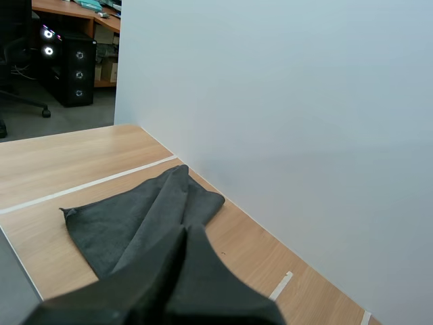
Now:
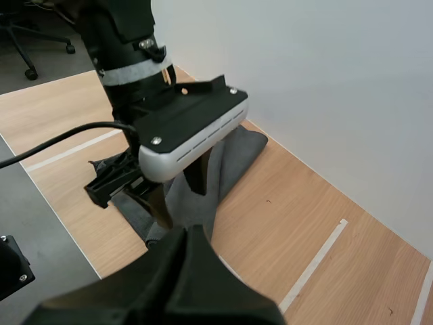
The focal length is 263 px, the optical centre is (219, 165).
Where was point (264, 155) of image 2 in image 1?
[221, 213]
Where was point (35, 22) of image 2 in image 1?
[16, 87]
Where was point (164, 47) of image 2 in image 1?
moved
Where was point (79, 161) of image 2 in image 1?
[49, 208]
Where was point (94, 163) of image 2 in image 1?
[64, 210]
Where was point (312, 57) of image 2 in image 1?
[259, 134]
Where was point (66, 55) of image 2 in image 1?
[40, 119]
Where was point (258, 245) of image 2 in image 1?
hidden
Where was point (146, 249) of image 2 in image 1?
hidden
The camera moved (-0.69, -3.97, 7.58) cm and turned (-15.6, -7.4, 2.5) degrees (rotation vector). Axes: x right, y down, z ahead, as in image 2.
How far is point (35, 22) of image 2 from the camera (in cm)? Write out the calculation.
Match in image 1: (16, 87)
Lens distortion: small
With the camera's turn undone = (16, 87) rotated by (15.6, 7.4, -2.5) degrees = (41, 21)
Shift in x = 41 - 35 = 6 px, too small to triangulate
Depth ~ 193.8 cm
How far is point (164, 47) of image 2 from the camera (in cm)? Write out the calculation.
Match in image 1: it moved, so can't triangulate
Depth ~ 22.0 cm
